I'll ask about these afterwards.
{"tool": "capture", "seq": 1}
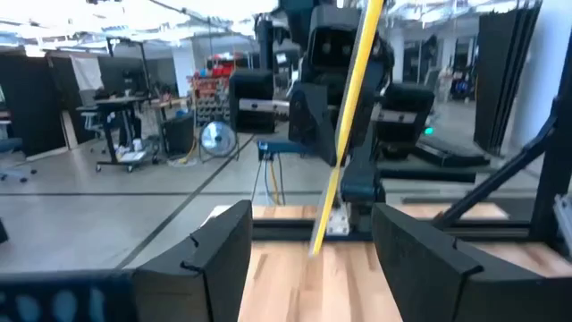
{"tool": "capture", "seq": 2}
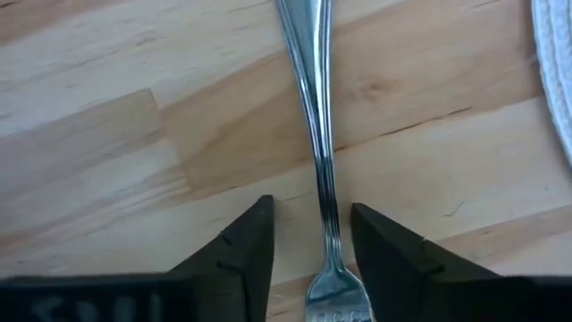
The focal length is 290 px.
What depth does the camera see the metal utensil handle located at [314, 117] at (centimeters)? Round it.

about 10 cm

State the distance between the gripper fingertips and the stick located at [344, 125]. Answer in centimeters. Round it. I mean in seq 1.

about 11 cm

